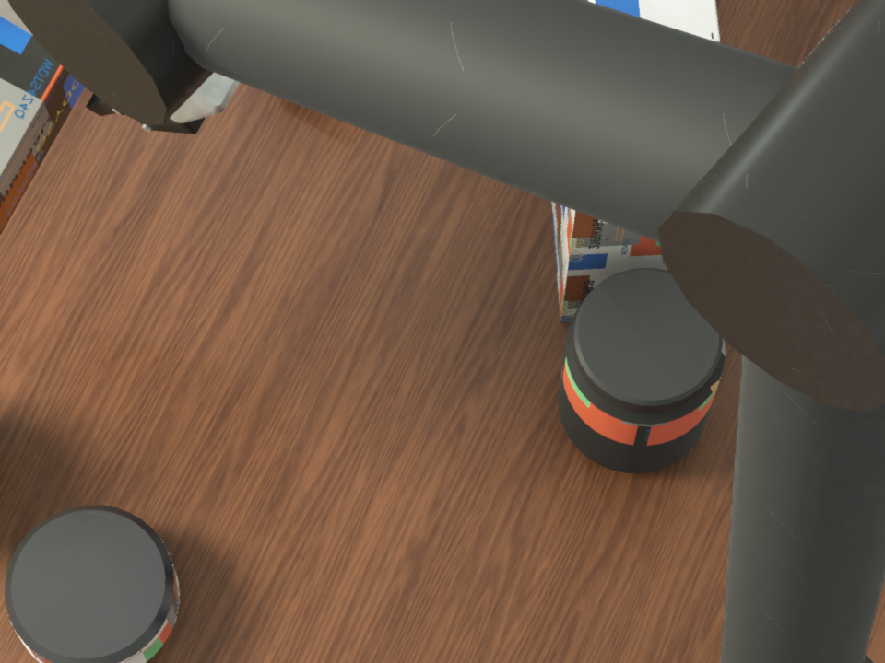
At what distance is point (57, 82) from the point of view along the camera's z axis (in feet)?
3.444

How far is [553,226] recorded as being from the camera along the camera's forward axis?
1278 millimetres

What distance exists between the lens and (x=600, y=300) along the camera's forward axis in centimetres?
115.5

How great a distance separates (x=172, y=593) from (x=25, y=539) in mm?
80

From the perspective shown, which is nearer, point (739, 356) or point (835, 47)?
point (835, 47)

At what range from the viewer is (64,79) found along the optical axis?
1062 mm

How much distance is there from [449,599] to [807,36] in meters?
0.386

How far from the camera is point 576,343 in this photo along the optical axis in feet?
3.766

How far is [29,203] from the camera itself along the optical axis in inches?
50.67

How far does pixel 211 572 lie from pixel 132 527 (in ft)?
0.174

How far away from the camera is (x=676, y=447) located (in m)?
1.198

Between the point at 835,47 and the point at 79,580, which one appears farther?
the point at 79,580

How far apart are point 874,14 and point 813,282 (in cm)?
8.2

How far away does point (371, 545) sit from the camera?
47.81 inches

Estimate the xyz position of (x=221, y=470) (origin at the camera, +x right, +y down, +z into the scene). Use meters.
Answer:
(-0.116, 0.073, 1.230)

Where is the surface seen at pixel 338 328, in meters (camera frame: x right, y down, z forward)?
(-0.056, -0.002, 1.260)

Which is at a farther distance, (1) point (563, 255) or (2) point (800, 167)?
(1) point (563, 255)

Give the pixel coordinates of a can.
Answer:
(92, 588)
